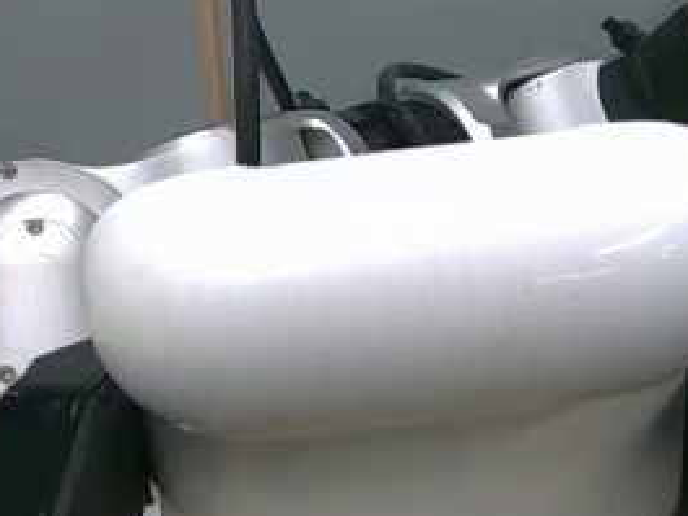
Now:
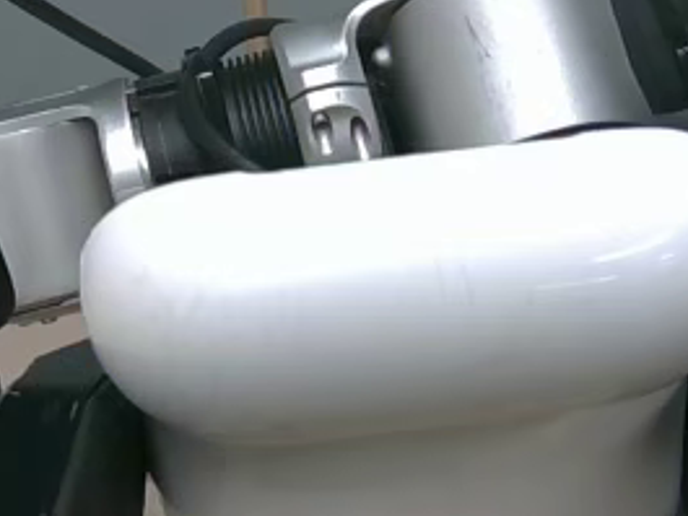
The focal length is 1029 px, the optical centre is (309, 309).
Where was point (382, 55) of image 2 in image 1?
moved
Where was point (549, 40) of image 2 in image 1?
moved
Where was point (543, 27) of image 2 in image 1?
moved
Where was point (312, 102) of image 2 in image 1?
moved
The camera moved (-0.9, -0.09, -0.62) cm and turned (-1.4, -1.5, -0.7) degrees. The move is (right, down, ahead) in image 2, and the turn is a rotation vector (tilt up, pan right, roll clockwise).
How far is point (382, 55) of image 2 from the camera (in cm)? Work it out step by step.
Match in image 1: it moved, so can't triangulate
Estimated depth ≈ 25.9 cm
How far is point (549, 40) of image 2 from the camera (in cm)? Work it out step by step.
Match in image 1: it moved, so can't triangulate
Estimated depth ≈ 23.3 cm
